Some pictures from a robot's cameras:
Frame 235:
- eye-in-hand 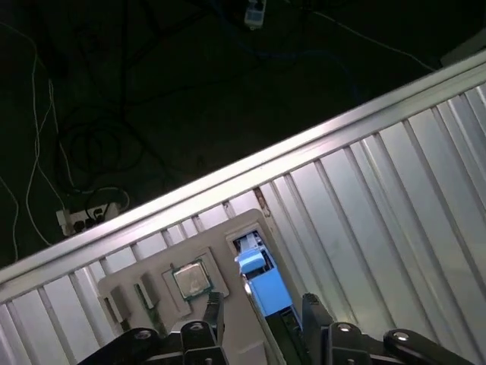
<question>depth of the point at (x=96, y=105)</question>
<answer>about 1194 millimeters</answer>
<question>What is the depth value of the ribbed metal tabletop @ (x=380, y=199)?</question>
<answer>about 361 millimeters</answer>
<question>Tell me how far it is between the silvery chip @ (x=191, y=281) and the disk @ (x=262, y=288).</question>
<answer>about 158 millimeters</answer>
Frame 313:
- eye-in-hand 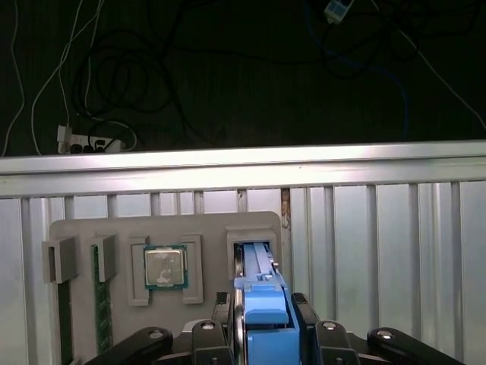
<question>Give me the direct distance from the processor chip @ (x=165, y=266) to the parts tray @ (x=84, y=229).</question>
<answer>about 81 millimeters</answer>
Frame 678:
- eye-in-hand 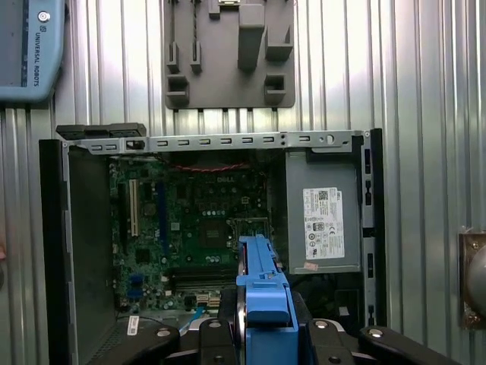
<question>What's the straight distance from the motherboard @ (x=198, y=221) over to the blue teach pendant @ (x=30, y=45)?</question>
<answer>about 363 millimeters</answer>
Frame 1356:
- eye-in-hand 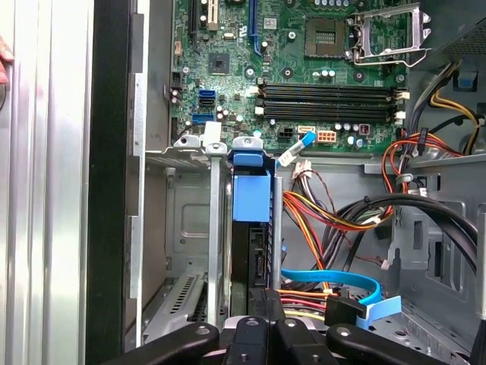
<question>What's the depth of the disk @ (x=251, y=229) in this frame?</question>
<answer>about 177 millimeters</answer>
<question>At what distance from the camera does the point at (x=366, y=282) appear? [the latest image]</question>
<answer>about 182 millimeters</answer>
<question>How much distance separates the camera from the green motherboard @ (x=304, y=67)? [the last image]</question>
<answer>about 313 millimeters</answer>
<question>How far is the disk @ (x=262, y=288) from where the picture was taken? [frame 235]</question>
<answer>about 196 millimeters</answer>
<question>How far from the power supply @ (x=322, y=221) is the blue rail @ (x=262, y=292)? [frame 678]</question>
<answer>about 218 millimeters</answer>
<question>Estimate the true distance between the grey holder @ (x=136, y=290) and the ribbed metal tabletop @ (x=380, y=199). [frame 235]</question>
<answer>about 298 millimeters</answer>
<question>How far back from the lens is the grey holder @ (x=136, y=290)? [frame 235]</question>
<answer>about 317 millimeters</answer>
